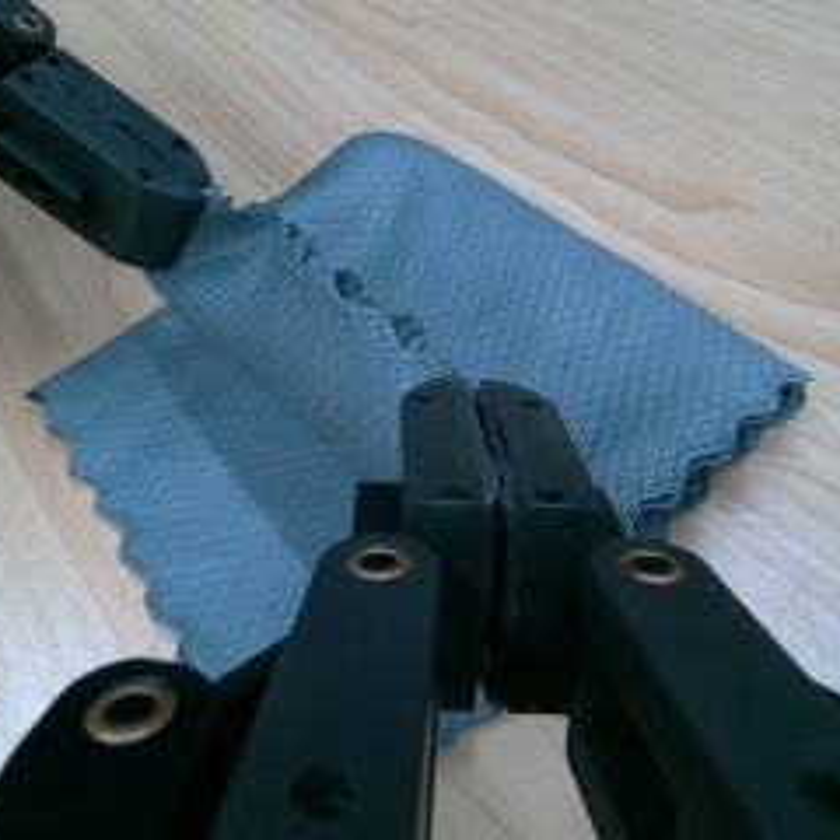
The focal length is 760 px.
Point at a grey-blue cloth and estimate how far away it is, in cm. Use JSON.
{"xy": [397, 278], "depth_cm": 17.2}
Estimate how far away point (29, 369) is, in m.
0.19
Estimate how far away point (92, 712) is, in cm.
5.7
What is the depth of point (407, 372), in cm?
11.8
